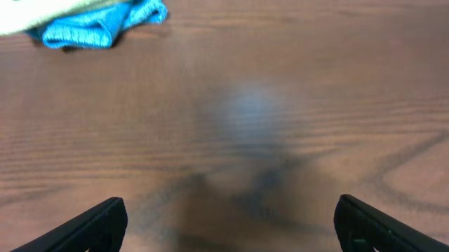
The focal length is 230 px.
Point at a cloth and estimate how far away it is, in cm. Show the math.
Position in the image: (88, 30)
Endpoints: (44, 43), (167, 11)
Apparent size = √((167 − 44)² + (43 − 11)²) = 127 px
Physical size ≈ 14.3 cm
Depth = focal length × physical size / apparent size = 230 × 14.3 / 127 = 25.9 cm
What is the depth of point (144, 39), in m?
0.285
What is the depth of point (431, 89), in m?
0.240
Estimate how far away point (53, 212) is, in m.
0.188
